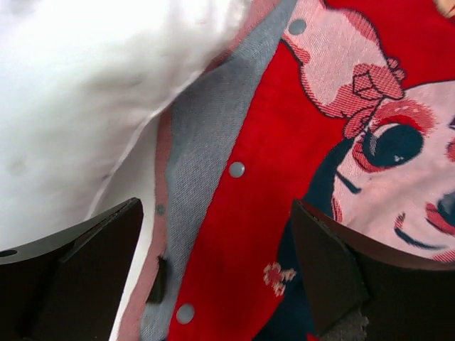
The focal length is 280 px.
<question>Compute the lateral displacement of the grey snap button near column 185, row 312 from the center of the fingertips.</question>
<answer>2.8 centimeters to the left.</answer>
